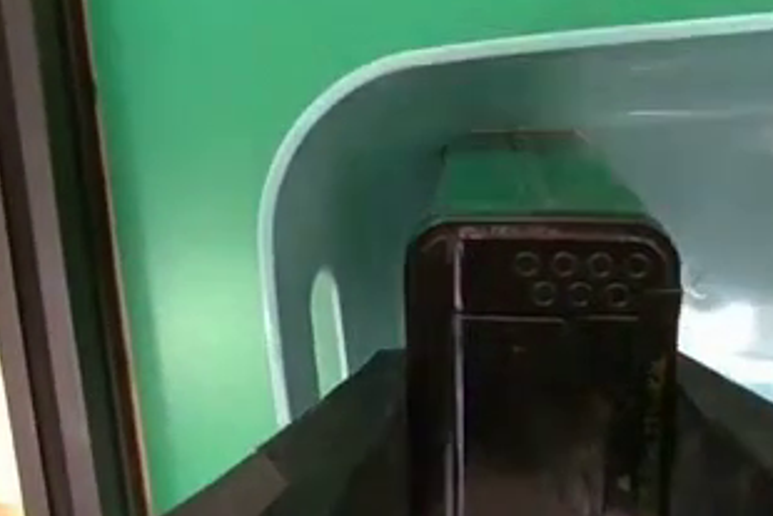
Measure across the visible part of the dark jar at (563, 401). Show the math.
Actual size ≈ 3.0 cm
Endpoints: (407, 398), (673, 404)
Size in pixels = sqrt((673 - 407)^2 + (404 - 398)^2) = 266 px
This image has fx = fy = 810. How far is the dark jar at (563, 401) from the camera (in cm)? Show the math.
Distance from the camera = focal length * actual size / size in pixels = 810 * 3.0 / 266 = 9.1 cm
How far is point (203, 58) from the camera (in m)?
0.187
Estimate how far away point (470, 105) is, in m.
0.145
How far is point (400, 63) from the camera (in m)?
0.119
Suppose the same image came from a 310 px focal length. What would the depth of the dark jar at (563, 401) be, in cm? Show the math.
Distance from the camera = focal length * actual size / size in pixels = 310 * 3.0 / 266 = 3.5 cm
